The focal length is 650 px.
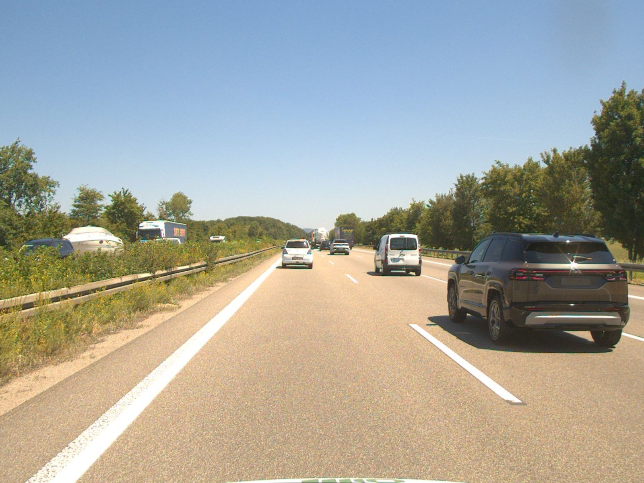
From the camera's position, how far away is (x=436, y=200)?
79.2m

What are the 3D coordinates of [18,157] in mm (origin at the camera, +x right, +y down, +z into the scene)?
(-29359, -7793, 62725)

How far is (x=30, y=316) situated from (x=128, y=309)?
4187 millimetres

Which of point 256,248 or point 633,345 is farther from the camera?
point 256,248

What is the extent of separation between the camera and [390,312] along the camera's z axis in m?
14.0

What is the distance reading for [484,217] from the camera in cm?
6749

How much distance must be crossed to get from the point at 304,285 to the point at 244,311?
8068mm

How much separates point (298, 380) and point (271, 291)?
39.9ft

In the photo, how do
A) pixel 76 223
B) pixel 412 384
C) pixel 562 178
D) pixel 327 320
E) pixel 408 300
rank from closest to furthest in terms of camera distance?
pixel 412 384 < pixel 327 320 < pixel 408 300 < pixel 562 178 < pixel 76 223

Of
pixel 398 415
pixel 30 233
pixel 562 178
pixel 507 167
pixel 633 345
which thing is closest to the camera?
pixel 398 415

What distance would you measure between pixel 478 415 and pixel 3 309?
5875 mm

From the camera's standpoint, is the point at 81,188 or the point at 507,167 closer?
the point at 507,167

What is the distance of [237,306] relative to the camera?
15.2 metres

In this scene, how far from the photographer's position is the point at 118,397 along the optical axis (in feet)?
20.5

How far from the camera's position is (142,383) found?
6874mm

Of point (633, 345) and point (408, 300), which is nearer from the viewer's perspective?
point (633, 345)

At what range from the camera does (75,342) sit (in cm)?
922

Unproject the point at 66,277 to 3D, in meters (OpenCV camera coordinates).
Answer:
(-4.09, 0.56, 10.41)

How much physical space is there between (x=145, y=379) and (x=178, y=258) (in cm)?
1078

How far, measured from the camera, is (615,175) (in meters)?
36.4

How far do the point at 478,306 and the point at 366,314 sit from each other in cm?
302

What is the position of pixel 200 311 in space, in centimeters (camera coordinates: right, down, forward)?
(-259, 143, 1389)

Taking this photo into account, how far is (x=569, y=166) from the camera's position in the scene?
4404 centimetres
